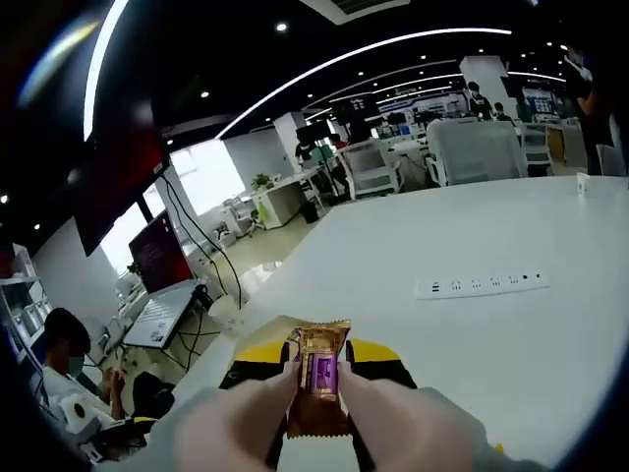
**Work out how far the gold-and-purple wrapped candy @ <317, 379> is from the camera's viewpoint. [feet] Reply in plain English.**
About 0.3 ft.

**Estimate how far from the lens point <165, 220> is. [feet] Reply in plain English.**
I'd estimate 1.6 ft.

**Camera-to-point <254, 128> range, in feet? Reply in plain English.**
Around 17.6 ft.

**Please tell me the depth of point <375, 226> as seen from the camera. [feet] Reply in plain English.**
It's roughly 2.2 ft from the lens.

**Depth to point <244, 131>, please. [feet] Reply in plain English.**
Maybe 16.9 ft.

**Work out which of point <140, 257> and point <407, 190> is closer to the camera. Reply in plain English.**
Pretty sure it's point <140, 257>.

**Find the depth of point <216, 145>. [feet] Reply in plain English.**
That's 15.0 ft.

